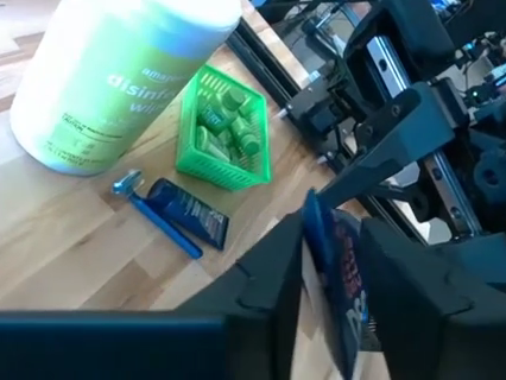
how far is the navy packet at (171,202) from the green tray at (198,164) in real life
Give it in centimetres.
Best guess: 6 centimetres.
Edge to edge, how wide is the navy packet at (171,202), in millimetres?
Probably around 36 millimetres.
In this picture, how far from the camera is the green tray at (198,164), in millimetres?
444 millimetres or so.
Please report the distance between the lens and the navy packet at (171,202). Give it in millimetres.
That's 405 millimetres.
